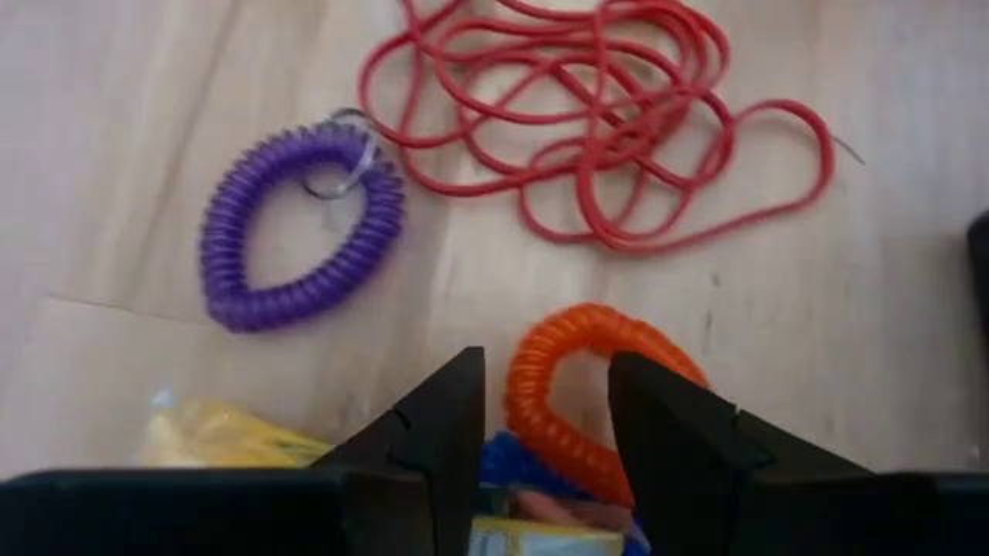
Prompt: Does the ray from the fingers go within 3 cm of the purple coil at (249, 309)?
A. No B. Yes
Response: A.

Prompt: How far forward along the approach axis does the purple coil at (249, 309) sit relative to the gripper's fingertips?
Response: 0.4 in

